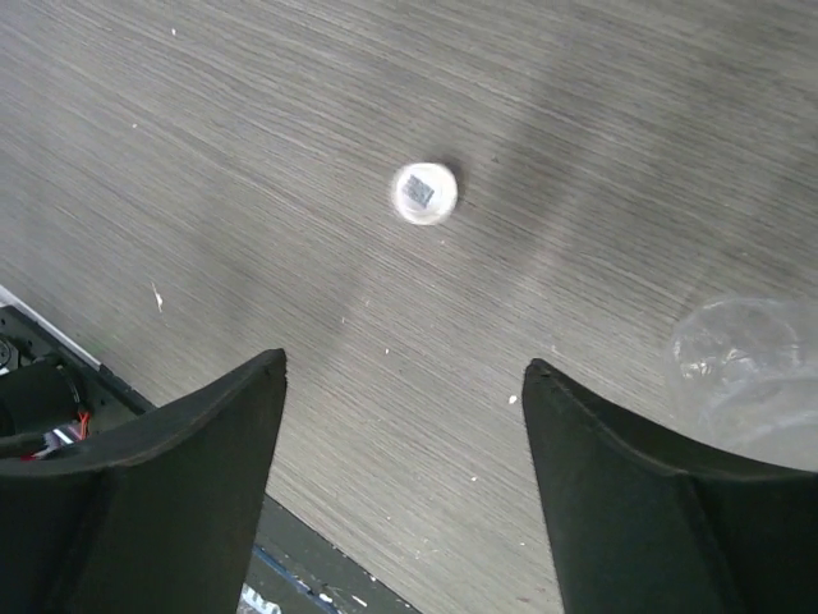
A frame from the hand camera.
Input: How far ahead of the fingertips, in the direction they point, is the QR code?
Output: 135 millimeters
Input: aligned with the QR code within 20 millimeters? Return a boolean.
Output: false
